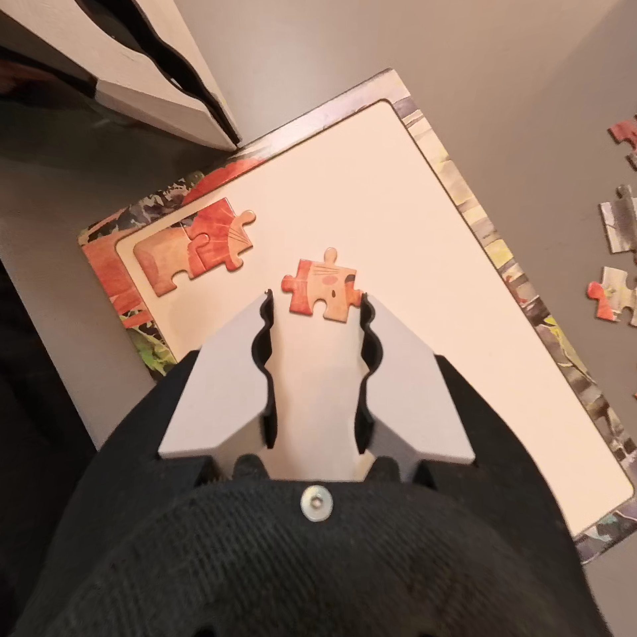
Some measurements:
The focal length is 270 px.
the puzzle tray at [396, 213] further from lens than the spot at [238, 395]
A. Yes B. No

A.

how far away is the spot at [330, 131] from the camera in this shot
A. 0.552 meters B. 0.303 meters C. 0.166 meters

C.

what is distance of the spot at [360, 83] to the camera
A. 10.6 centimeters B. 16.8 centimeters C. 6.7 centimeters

B.

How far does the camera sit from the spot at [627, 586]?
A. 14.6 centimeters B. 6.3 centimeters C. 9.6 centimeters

A.

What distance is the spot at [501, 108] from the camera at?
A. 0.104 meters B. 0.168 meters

B.

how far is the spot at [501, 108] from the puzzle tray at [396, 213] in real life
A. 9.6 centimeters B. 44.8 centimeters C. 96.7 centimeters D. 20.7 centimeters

A.

